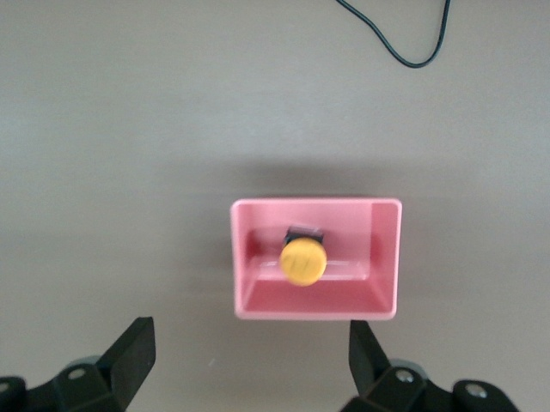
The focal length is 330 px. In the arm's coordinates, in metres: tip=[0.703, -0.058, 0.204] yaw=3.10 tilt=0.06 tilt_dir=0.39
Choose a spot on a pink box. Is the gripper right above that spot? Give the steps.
Pink box: at (387, 249)
Going straight down, the gripper lands at: (275, 236)
Gap right in the picture ≈ 0.106 m
Gap up in the picture ≈ -0.002 m
Picture right, in the arm's axes = (cos(yaw), sin(yaw)) = (cos(3.10), sin(3.10)) = (-0.999, 0.042)
Picture up, in the arm's axes = (-sin(yaw), cos(yaw)) = (-0.042, -0.999)
Move = gap right × picture right + gap up × picture up = 0.106 × (-0.999, 0.042) + (-0.002) × (-0.042, -0.999) = (-0.106, 0.006) m
Target = tip + move = (0.703, -0.058) + (-0.106, 0.006) = (0.597, -0.052) m
Distance to move = √((-0.106)² + 0.006²) = 0.106 m
Lined up (within 0.02 m)? 0.106 ≥ 0.02, so no
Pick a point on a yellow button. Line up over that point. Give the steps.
Yellow button: at (303, 262)
Going straight down, the gripper lands at: (275, 236)
Gap right in the picture ≈ 0.027 m
Gap up in the picture ≈ -0.003 m
Picture right, in the arm's axes = (cos(yaw), sin(yaw)) = (cos(3.10), sin(3.10)) = (-0.999, 0.042)
Picture up, in the arm's axes = (-sin(yaw), cos(yaw)) = (-0.042, -0.999)
Move = gap right × picture right + gap up × picture up = 0.027 × (-0.999, 0.042) + (-0.003) × (-0.042, -0.999) = (-0.027, 0.004) m
Target = tip + move = (0.703, -0.058) + (-0.027, 0.004) = (0.676, -0.054) m
Distance to move = √((-0.027)² + 0.004²) = 0.027 m
Lined up before moving (within 0.02 m)? 0.027 ≥ 0.02, so no
